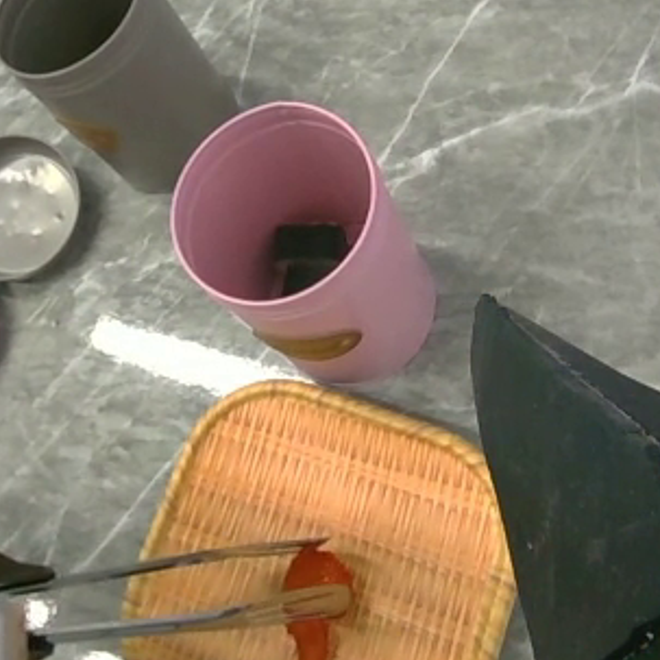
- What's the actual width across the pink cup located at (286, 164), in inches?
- 3.6 inches
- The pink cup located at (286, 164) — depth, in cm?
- 47.6 centimetres
